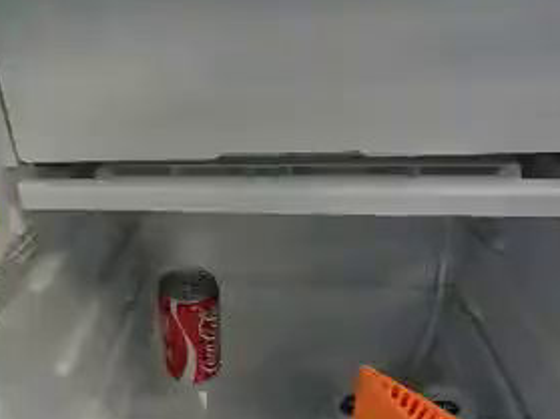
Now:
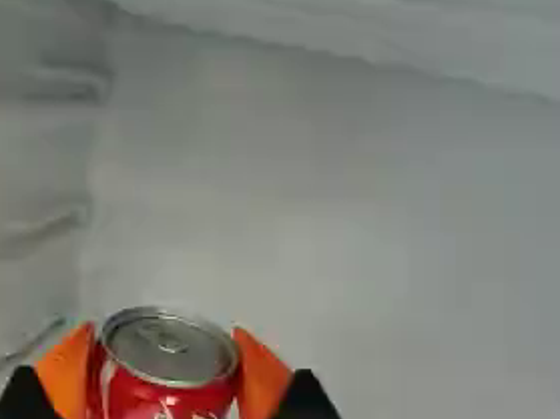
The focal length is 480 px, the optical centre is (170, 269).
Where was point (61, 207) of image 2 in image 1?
[131, 219]
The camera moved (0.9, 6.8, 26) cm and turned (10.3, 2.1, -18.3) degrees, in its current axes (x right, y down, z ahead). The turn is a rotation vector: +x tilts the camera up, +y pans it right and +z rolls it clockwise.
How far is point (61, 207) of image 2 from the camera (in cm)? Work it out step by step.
Match in image 1: (131, 219)
Lens distortion: small
Corrected for the turn = (131, 219) rotated by (-10.3, -2.1, 18.3) degrees = (118, 292)
Disparity in y = 292 − 207 = 85 px
Pixels from centre = 292 − 269 = 23 px
Depth = (focal length × move down − pixels from centre × move ahead) ÷ disparity = (480 × 6.8 − 23 × 26) ÷ 85 = (3264 − 598) ÷ 85 = 2666 ÷ 85 = 31.4 cm
